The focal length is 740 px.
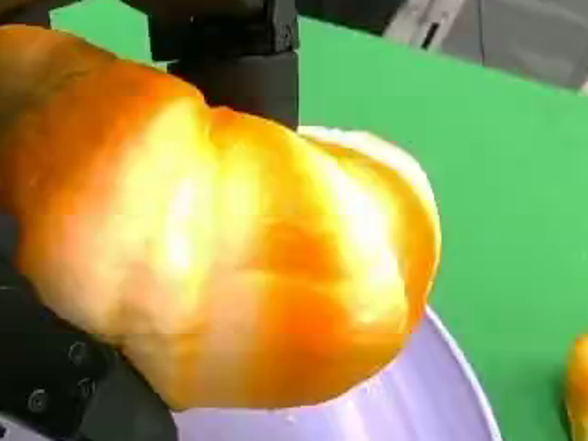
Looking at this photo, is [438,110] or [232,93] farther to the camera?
[438,110]

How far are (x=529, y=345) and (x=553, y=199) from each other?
0.463ft

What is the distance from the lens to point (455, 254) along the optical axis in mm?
336

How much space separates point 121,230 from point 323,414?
0.478 feet

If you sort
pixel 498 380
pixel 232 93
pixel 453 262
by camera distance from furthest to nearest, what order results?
pixel 453 262 > pixel 498 380 > pixel 232 93

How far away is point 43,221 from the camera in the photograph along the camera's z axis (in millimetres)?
93

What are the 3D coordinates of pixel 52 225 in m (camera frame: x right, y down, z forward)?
(-0.032, 0.001, 0.093)

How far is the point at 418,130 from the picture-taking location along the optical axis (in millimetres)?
428

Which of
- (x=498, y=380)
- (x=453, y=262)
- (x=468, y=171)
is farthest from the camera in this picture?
(x=468, y=171)

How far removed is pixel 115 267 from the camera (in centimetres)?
9.5

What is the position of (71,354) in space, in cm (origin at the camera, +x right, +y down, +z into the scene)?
(-2.9, 1.8, 9.5)

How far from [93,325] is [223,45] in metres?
0.067

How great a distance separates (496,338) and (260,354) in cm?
20.9

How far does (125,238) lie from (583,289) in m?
0.299

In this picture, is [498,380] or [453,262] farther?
[453,262]

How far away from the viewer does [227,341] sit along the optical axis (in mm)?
105

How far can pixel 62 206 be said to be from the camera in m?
0.093

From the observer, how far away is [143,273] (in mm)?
97

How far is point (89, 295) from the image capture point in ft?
0.311

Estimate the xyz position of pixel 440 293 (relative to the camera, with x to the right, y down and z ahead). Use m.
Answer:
(0.057, 0.029, 0.308)

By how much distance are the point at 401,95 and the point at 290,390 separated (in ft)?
1.209

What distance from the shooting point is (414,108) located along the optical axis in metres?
0.454

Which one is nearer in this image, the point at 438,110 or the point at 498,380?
the point at 498,380
